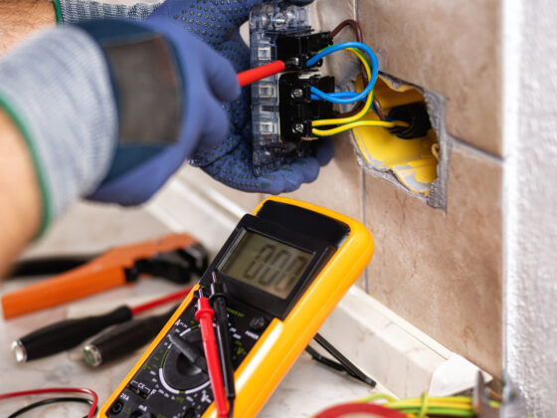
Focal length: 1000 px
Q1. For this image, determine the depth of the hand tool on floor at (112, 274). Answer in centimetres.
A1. 96.6 centimetres

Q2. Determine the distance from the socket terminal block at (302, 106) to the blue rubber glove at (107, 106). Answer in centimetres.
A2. 21.7 centimetres

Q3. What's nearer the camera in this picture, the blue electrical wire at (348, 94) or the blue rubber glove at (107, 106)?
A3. the blue rubber glove

